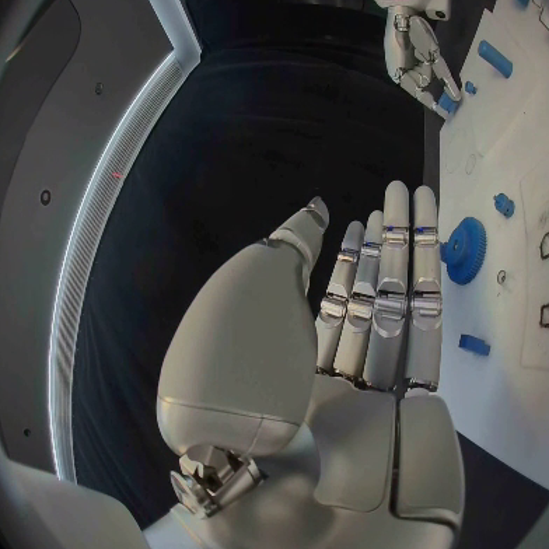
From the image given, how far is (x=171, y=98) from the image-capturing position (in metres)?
1.13

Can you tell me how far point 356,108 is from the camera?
0.67m

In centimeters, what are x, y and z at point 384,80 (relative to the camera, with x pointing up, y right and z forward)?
(81.7, 55.8, 67.6)

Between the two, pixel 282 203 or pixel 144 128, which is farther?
pixel 144 128

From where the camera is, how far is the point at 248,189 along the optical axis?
701 millimetres

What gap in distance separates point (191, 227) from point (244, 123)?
1.547 feet

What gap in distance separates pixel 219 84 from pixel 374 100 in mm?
965

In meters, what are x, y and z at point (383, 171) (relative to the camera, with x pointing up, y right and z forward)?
(0.296, 0.386, 0.570)

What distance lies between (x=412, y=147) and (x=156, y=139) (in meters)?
1.45

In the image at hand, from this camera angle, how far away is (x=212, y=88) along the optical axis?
989 mm

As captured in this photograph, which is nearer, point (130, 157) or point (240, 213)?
point (240, 213)

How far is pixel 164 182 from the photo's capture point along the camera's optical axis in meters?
0.86

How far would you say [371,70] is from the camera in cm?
71.1

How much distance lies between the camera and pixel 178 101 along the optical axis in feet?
3.52

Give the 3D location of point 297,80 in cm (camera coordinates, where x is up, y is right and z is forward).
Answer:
(82.7, 10.4, 79.9)

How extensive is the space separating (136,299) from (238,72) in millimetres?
1233

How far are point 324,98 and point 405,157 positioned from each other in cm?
44.2

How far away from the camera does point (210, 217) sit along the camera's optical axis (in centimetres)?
72.0

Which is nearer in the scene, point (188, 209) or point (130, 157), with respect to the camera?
point (188, 209)

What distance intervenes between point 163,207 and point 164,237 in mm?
140

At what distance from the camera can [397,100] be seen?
2.064ft
